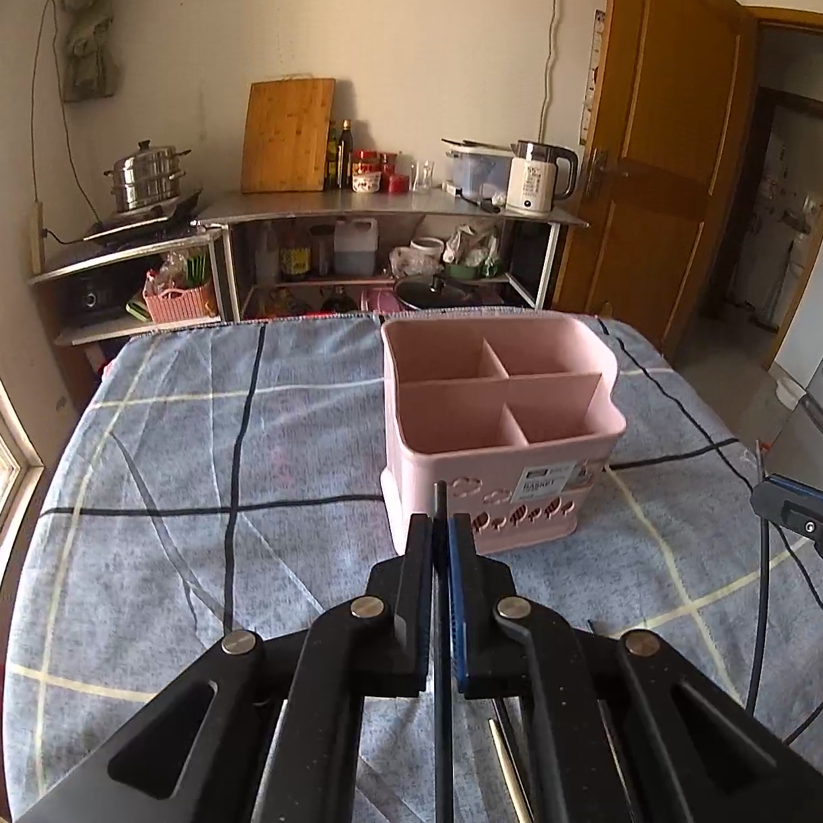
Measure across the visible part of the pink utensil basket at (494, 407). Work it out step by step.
True size ~ 16.9 cm
Opposite edges: (502, 317), (504, 549)
Apparent size = sqrt((504 - 502)**2 + (549 - 317)**2) = 232 px
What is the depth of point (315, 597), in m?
0.247
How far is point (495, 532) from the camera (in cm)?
28.7
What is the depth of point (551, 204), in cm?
114.0
